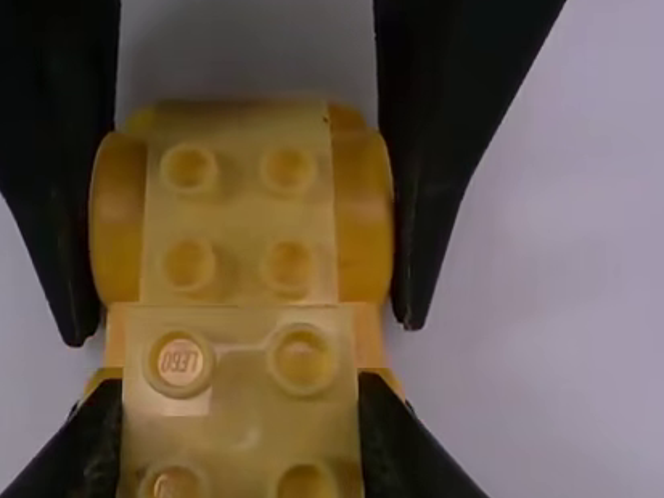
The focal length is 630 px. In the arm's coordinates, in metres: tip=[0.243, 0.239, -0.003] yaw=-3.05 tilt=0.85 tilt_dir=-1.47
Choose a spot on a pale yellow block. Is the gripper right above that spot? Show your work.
Pale yellow block: at (238, 440)
Where the gripper would land: (244, 413)
Error right in the picture ≈ 0.000 m
Error up in the picture ≈ -0.004 m
Picture right, in the arm's axes = (cos(yaw), sin(yaw)) = (cos(-3.05), sin(-3.05)) = (-0.996, -0.091)
Picture up, in the arm's axes = (-sin(yaw), cos(yaw)) = (0.091, -0.996)
Move = error right × picture right + error up × picture up = 0.000 × (-0.996, -0.091) + (-0.004) × (0.091, -0.996) = (0.000, 0.004) m
Goal = tip + move = (0.243, 0.239) + (0.000, 0.004) = (0.243, 0.243) m
Distance to move = √(0.000² + 0.004²) = 0.004 m
Lined up (within 0.02 m)? 0.004 < 0.02, so yes
